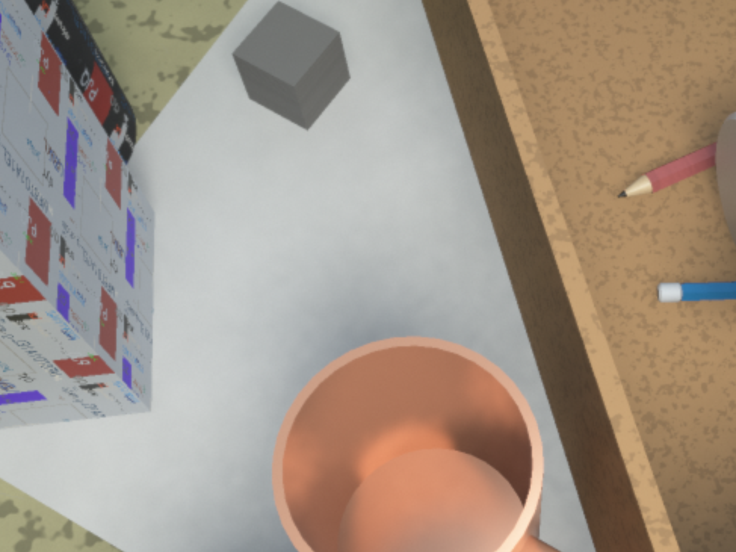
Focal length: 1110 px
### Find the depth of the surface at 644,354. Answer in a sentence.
Its depth is about 42.6 cm.

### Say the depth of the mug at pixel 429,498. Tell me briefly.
41.1 cm.

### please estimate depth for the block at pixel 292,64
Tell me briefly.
Depth: 47.0 cm.

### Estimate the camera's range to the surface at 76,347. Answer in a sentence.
That's 38.3 cm.

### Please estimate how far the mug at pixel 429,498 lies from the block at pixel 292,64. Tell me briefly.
Approximately 19.0 cm.

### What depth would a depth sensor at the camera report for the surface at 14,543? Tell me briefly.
About 42.9 cm.

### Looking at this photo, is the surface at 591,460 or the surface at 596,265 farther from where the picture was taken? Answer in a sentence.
The surface at 596,265 is deeper.

